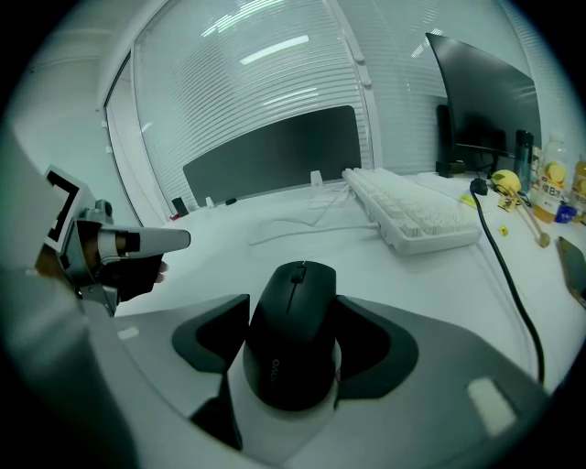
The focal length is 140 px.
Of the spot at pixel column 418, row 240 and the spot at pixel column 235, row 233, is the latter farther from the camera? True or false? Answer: true
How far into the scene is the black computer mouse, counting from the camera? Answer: 0.075 m
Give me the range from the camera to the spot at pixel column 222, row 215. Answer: 0.456 m
